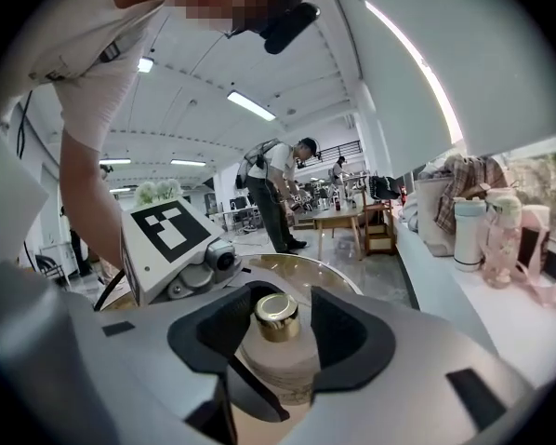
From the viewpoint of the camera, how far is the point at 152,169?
3982mm

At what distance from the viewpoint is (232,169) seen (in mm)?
4871

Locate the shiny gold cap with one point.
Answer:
(277, 314)

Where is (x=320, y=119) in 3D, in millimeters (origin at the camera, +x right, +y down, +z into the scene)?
(1066, -2574, 2969)

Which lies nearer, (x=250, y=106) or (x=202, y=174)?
(x=250, y=106)

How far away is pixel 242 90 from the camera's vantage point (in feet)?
6.49

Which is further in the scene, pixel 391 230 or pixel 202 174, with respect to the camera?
pixel 202 174

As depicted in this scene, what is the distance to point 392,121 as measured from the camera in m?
0.99

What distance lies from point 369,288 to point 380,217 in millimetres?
1941

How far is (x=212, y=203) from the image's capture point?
17.055 feet

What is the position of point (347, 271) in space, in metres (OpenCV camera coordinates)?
(0.592, 0.421, 1.106)

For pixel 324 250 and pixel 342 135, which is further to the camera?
pixel 342 135

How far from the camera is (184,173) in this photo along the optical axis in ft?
16.30

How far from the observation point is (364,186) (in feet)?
3.75

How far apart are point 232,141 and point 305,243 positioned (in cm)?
386.4

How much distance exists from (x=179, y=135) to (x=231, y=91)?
215.3 cm

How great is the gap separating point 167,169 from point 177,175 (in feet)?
1.79

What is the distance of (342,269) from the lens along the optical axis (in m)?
1.15
